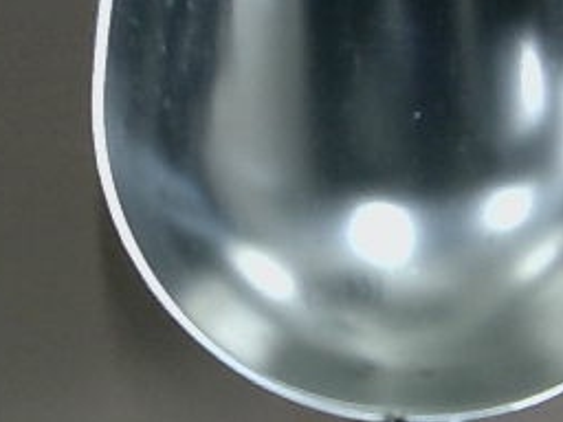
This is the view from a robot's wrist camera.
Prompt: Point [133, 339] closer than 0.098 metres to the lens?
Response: No

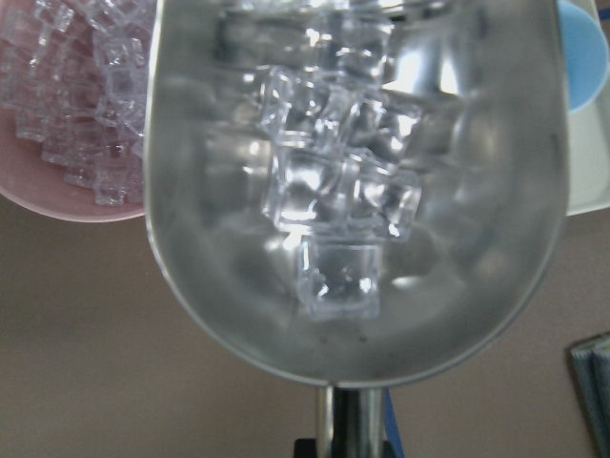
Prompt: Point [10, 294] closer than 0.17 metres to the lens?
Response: No

